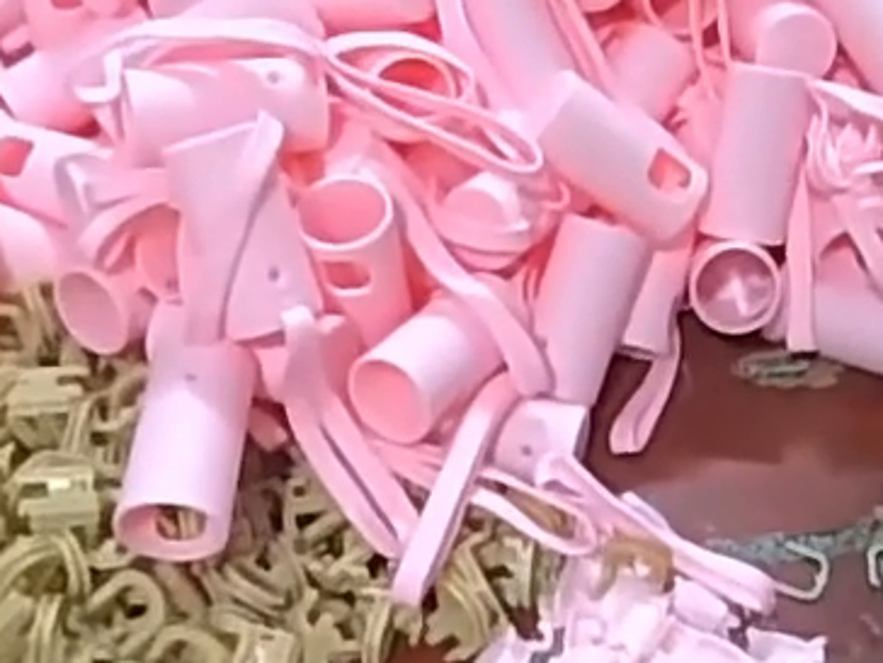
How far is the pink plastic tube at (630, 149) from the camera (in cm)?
47.6
